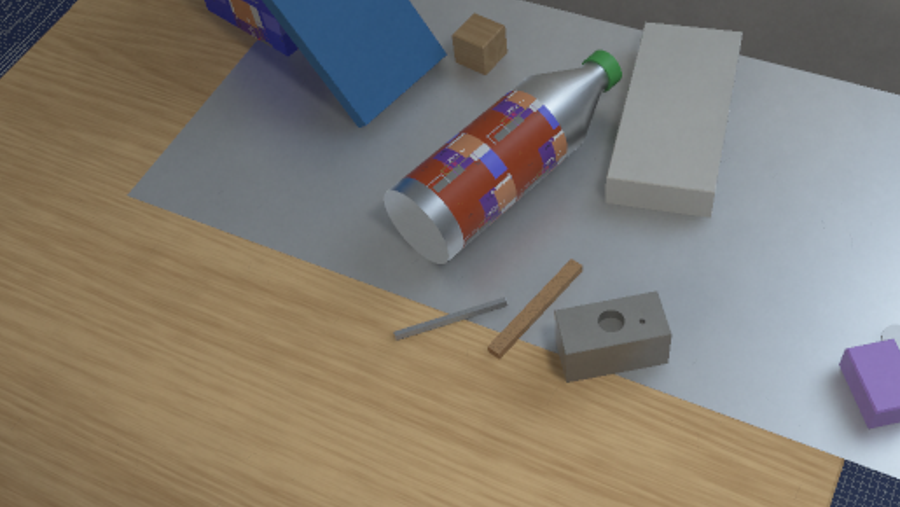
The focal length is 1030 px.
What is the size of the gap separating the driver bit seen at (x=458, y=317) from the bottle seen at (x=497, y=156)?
~3.7 cm
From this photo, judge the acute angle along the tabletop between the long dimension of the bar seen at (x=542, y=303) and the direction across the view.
~49 degrees
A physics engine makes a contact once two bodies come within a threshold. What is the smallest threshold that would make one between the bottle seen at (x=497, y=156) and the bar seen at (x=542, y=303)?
~5.9 cm
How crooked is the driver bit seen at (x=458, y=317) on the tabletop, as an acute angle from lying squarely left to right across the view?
~17 degrees
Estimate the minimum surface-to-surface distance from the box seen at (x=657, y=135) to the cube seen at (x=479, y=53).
~11.1 cm
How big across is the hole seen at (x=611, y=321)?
~1.7 cm
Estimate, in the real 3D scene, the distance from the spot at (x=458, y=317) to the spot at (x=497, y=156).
~11.6 cm
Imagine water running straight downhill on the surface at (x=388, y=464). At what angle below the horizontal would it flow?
~0 degrees
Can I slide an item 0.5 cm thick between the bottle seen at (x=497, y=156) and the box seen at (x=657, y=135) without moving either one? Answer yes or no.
Yes
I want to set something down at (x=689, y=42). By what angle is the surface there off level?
~0 degrees
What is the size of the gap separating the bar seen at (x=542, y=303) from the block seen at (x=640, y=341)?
~2.0 cm
